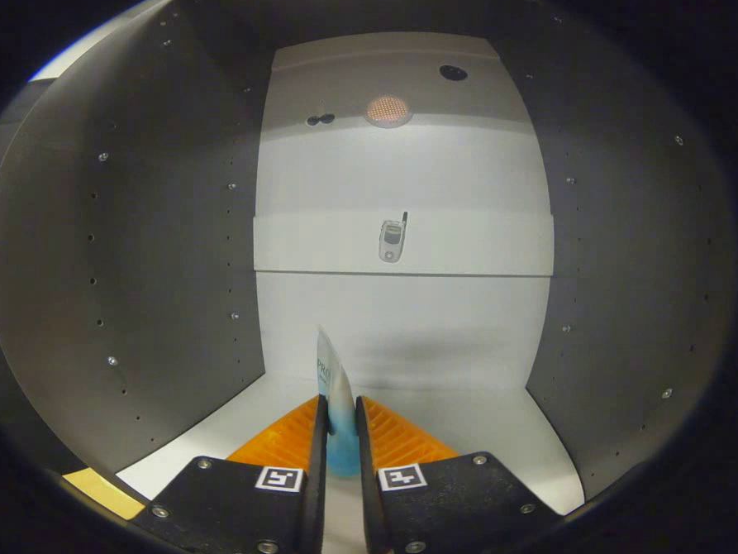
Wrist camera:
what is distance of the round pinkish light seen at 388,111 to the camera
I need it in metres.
0.274 metres
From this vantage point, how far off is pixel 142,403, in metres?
0.136 metres
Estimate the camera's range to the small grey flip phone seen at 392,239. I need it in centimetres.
28.8 centimetres
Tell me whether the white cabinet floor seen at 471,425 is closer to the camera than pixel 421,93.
yep
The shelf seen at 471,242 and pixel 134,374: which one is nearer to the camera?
pixel 134,374
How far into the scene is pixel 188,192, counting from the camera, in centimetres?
19.8 centimetres
